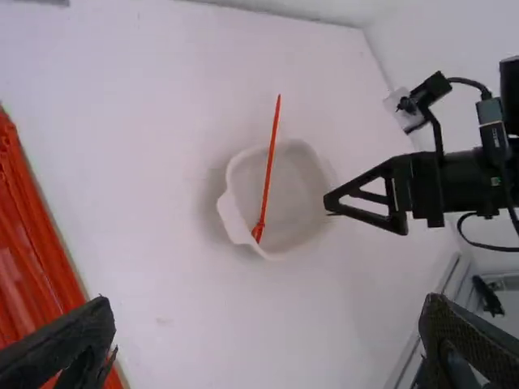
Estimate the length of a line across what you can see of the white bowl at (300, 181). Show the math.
Actual size ≈ 14.8 cm
Opposite edges: (244, 150), (305, 241)
Apparent size = √((305 - 244)² + (241 - 150)²) = 110 px
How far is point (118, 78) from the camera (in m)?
0.35
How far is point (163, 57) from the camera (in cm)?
40.5
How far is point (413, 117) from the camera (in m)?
0.29
